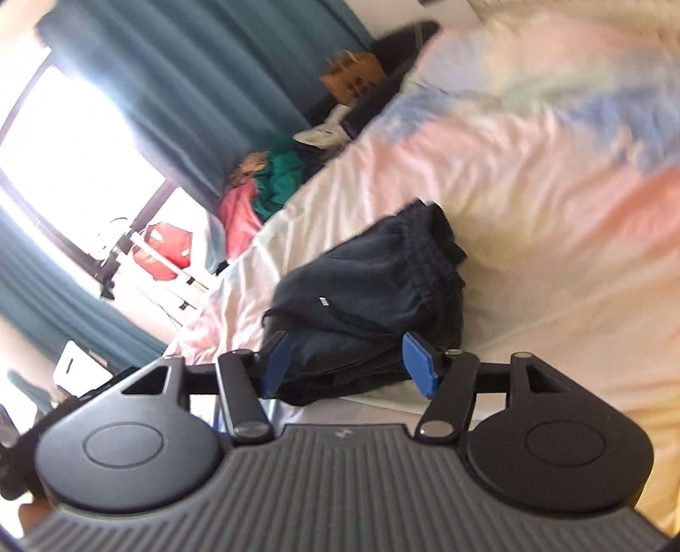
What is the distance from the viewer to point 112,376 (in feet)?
4.668

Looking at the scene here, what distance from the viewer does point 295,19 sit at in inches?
56.38

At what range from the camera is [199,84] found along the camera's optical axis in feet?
4.605

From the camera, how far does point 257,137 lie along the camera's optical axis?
165.5 centimetres

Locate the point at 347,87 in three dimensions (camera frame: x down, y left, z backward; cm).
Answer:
(-92.8, -0.9, -149.3)

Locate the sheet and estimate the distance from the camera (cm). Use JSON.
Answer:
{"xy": [531, 191], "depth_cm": 38.9}

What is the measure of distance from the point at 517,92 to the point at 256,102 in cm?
145.1

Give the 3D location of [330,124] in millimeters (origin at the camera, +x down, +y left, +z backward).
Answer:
(-685, 80, -1456)

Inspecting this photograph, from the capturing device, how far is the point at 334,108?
66.29 inches

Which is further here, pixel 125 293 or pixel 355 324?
pixel 125 293

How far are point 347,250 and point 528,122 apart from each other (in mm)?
402

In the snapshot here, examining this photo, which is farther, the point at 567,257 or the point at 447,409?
the point at 567,257

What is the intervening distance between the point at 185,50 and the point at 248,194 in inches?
36.77

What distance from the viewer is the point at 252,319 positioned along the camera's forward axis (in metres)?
0.646

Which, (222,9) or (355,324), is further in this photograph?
(222,9)

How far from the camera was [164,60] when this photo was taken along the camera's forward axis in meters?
1.231

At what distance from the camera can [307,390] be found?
0.400 m

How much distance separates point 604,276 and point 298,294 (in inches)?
15.72
